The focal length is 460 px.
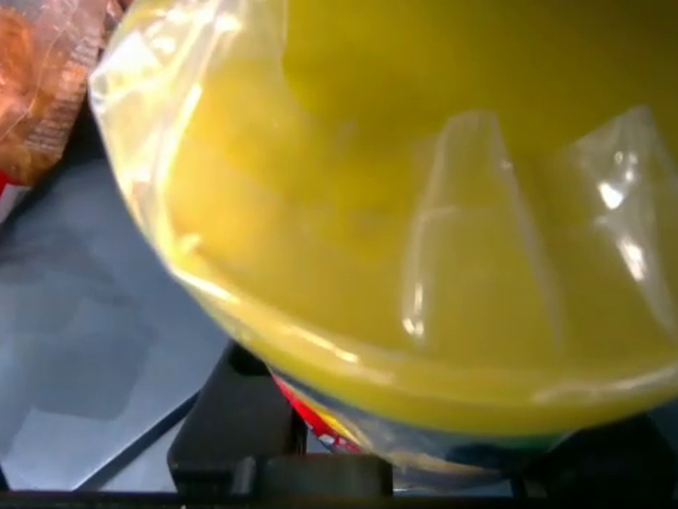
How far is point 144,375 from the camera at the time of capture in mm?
241

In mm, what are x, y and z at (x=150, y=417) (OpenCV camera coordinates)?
(-91, 79, 230)

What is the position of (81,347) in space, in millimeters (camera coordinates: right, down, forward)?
(-135, 49, 251)

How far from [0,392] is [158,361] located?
79mm

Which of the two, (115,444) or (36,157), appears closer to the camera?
(115,444)

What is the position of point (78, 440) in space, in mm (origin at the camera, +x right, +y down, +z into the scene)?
(-124, 89, 227)

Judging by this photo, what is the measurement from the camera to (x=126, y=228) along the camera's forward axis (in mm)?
287

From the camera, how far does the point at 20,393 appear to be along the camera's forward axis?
0.791 feet

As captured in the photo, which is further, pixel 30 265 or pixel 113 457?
pixel 30 265

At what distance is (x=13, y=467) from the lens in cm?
22.3

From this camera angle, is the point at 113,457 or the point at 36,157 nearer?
the point at 113,457

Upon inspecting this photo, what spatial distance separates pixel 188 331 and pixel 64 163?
0.159m

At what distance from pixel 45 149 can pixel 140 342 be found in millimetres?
139

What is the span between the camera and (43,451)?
22.6 cm

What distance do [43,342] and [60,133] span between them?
0.125 m

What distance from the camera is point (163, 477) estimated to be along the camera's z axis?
21.5cm

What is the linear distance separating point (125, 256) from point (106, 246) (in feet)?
0.048

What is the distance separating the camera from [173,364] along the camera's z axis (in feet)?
0.796

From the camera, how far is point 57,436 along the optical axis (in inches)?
9.00

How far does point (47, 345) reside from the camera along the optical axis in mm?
253

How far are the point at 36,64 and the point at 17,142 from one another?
2.01 inches
